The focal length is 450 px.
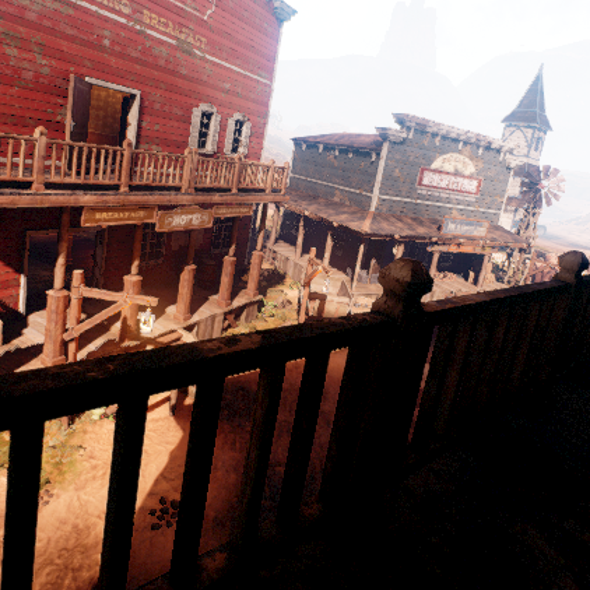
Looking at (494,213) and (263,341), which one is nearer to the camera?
(263,341)

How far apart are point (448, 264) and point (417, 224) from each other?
4740mm

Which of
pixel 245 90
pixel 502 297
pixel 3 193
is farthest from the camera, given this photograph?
pixel 245 90

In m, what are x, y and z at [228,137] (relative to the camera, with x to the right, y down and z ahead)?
(-2.56, -6.11, 16.66)

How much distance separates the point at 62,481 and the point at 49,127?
800 centimetres

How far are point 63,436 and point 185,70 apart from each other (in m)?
11.0

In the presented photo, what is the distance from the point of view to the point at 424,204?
73.0ft

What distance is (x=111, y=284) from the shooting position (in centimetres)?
1418

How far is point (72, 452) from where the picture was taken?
30.0 feet

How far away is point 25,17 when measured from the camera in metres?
9.43

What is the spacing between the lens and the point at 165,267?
16077mm

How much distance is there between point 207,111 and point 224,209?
16.2 ft

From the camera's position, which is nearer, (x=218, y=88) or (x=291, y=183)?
(x=218, y=88)

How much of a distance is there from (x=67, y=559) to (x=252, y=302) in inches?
398

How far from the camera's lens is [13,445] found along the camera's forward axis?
2.94 feet

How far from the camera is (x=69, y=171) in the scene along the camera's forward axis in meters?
11.3

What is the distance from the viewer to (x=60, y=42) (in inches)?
404

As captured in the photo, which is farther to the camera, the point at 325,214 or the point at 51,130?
the point at 325,214

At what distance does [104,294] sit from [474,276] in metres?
21.0

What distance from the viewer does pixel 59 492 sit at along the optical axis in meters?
8.26

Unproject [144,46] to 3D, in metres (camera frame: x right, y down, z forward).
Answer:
(-4.38, -7.24, 12.26)

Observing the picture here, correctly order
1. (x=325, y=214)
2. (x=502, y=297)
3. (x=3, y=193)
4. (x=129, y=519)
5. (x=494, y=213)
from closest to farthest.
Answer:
(x=129, y=519) < (x=502, y=297) < (x=3, y=193) < (x=325, y=214) < (x=494, y=213)

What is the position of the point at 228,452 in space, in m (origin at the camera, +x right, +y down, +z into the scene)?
(-1.39, 3.23, 9.97)
